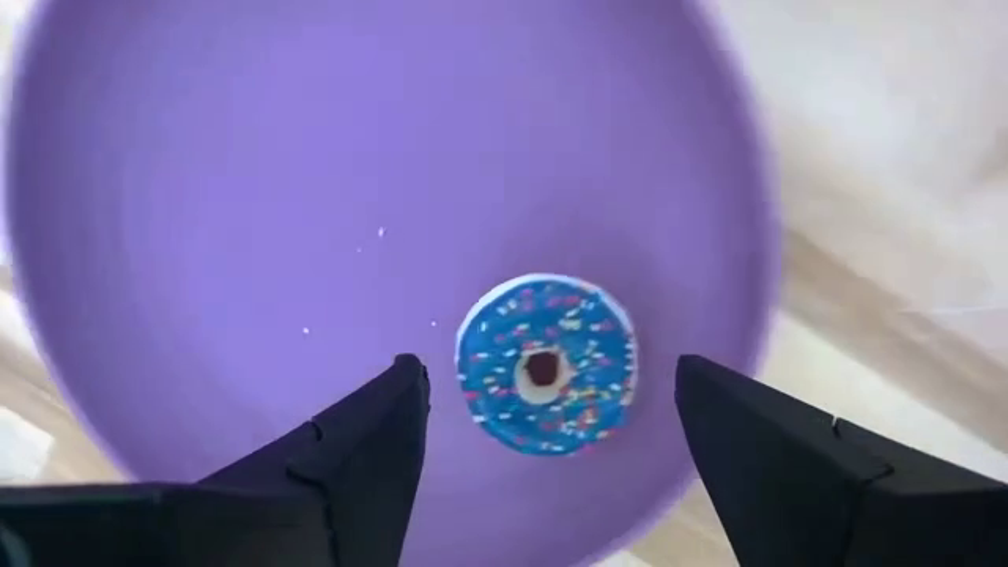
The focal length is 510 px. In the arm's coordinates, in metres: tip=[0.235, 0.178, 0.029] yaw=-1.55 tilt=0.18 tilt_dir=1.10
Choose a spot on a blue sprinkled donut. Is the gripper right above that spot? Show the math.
Blue sprinkled donut: pixel (547, 344)
Where the gripper would land: (566, 335)
Offset right in the image ≈ -0.005 m
Offset up in the image ≈ -0.003 m
Image right, in the arm's axes = (cos(yaw), sin(yaw)) = (cos(-1.55), sin(-1.55)) = (0.021, -1.000)
Image up, in the arm's axes = (-sin(yaw), cos(yaw)) = (1.000, 0.021)
Move = offset right × image right + offset up × image up = -0.005 × (0.021, -1.000) + (-0.003) × (1.000, 0.021) = (-0.003, 0.005) m
New position = tip + move = (0.235, 0.178) + (-0.003, 0.005) = (0.232, 0.183) m
Length of the move = √((-0.003)² + 0.005²) = 0.006 m
Lined up (within 0.02 m)? 0.006 < 0.02, so yes
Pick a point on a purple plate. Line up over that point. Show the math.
Purple plate: pixel (300, 166)
Where the gripper would land: (566, 335)
Offset right in the image ≈ -0.075 m
Offset up in the image ≈ 0.041 m
Image right, in the arm's axes = (cos(yaw), sin(yaw)) = (cos(-1.55), sin(-1.55)) = (0.021, -1.000)
Image up, in the arm's axes = (-sin(yaw), cos(yaw)) = (1.000, 0.021)
Move = offset right × image right + offset up × image up = -0.075 × (0.021, -1.000) + 0.041 × (1.000, 0.021) = (0.039, 0.076) m
New position = tip + move = (0.235, 0.178) + (0.039, 0.076) = (0.274, 0.254) m
Length of the move = √(0.039² + 0.076²) = 0.085 m
Already lined up (within 0.02 m)? 0.085 ≥ 0.02, so no
